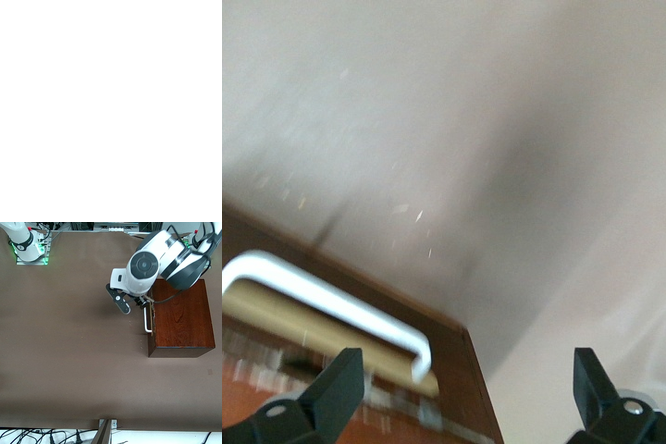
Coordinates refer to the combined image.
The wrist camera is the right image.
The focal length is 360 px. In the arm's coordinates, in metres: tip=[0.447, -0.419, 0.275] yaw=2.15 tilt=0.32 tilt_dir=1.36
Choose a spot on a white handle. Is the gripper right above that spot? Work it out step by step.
White handle: pixel (323, 301)
Where the gripper would land: (430, 208)
Offset right in the image ≈ -0.089 m
Offset up in the image ≈ -0.021 m
Image right, in the arm's axes = (cos(yaw), sin(yaw)) = (cos(2.15), sin(2.15)) = (-0.547, 0.837)
Image up, in the arm's axes = (-sin(yaw), cos(yaw)) = (-0.837, -0.547)
Move = offset right × image right + offset up × image up = -0.089 × (-0.547, 0.837) + (-0.021) × (-0.837, -0.547) = (0.066, -0.063) m
Goal = tip + move = (0.447, -0.419) + (0.066, -0.063) = (0.513, -0.482) m
Distance to move = √(0.066² + (-0.063)²) = 0.091 m
Lined up (within 0.02 m)? 0.091 ≥ 0.02, so no
